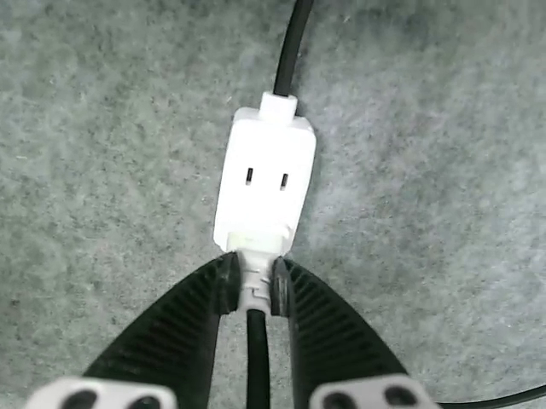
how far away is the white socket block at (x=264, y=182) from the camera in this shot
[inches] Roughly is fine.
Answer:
Roughly 5 inches.
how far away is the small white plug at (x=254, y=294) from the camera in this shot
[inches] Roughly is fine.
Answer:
Roughly 5 inches.
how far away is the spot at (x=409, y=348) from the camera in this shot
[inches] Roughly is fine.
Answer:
Roughly 8 inches.
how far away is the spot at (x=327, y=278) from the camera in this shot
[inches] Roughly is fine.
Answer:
Roughly 7 inches.
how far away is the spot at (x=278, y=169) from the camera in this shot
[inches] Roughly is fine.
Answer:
Roughly 5 inches.
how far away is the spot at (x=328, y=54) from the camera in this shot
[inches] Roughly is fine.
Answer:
Roughly 5 inches.
